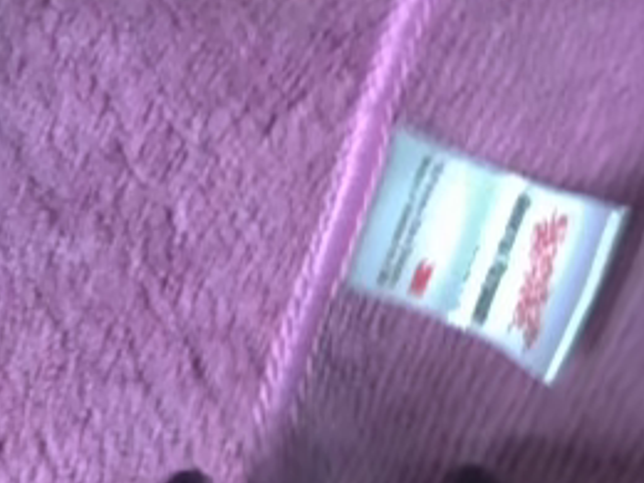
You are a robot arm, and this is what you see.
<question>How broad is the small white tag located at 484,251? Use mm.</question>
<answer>About 22 mm</answer>
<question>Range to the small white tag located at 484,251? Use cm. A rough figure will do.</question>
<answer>About 11 cm</answer>
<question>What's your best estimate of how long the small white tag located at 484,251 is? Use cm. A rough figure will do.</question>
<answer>About 3 cm</answer>
